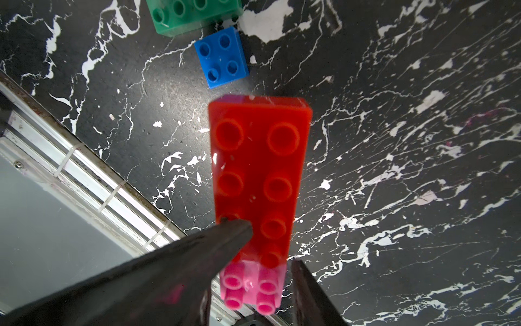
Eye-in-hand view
- Q: in the gripper's own frame, how should the end effector translate to align with the square blue brick located at (222, 56)?
- 0.024 meters to the left / 0.095 meters up.
- How far away from the fingertips is the longer green brick located at (194, 13)?
- 0.158 meters.
- Where along the depth axis is the square blue brick located at (222, 56), counting from the camera?
- 0.137 meters.
